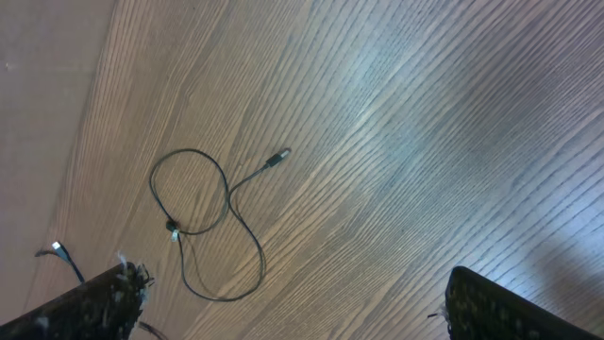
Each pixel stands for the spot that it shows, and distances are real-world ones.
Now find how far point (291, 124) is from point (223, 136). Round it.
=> 0.11 meters
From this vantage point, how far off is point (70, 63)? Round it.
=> 0.45 meters
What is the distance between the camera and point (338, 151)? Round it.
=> 0.37 meters
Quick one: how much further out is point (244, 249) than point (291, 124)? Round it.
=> 0.08 meters
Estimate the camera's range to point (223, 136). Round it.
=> 0.43 meters
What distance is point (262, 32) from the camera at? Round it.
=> 0.37 meters
